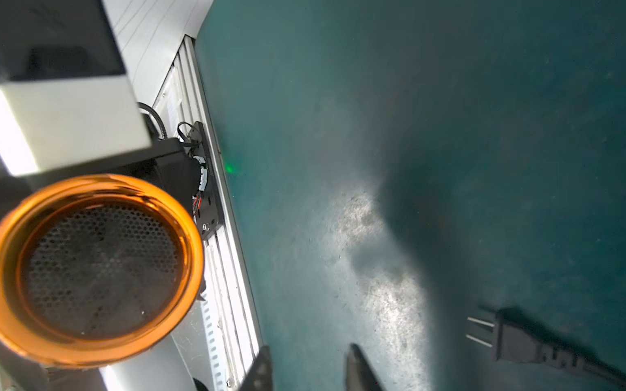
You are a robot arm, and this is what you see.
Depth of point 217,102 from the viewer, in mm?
499
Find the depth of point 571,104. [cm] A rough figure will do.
18
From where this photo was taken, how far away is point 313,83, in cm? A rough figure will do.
33
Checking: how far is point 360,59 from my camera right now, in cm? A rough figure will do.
29
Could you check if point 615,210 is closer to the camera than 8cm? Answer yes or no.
no
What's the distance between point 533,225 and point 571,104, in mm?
74
